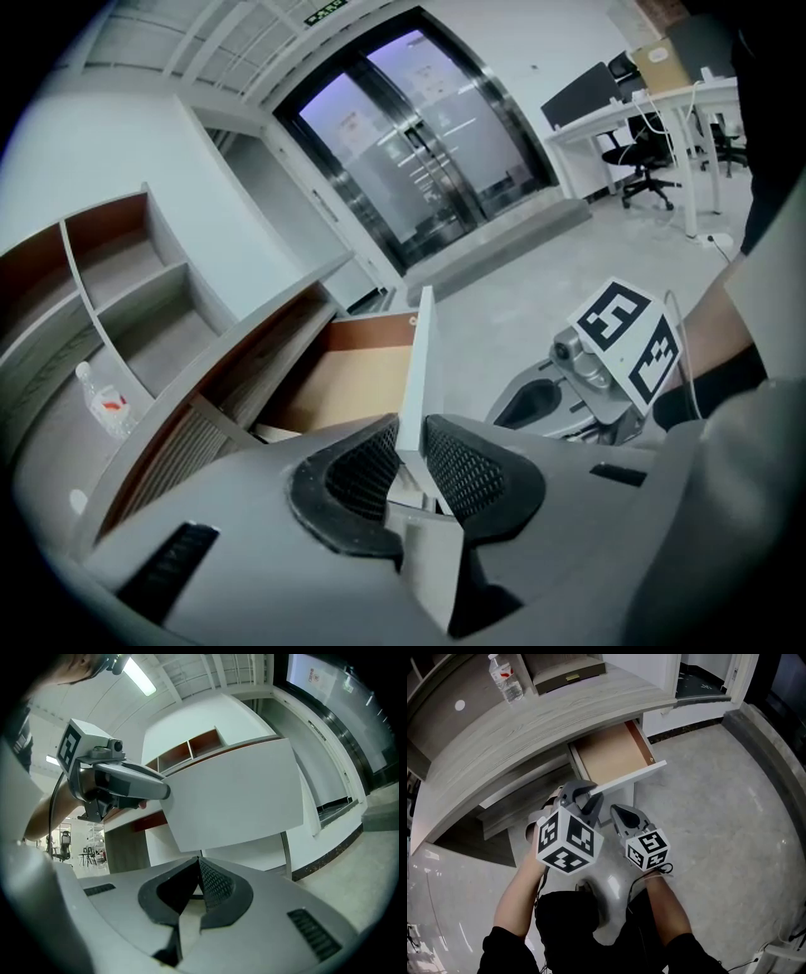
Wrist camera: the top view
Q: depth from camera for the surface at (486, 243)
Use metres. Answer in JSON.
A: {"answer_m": 1.70}
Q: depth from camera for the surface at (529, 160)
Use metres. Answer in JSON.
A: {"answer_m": 1.33}
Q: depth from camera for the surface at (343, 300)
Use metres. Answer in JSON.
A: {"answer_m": 2.02}
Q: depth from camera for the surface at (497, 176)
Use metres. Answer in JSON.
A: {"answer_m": 1.47}
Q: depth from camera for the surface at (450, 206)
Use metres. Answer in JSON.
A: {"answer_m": 1.67}
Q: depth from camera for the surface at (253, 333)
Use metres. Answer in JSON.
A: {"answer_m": 0.14}
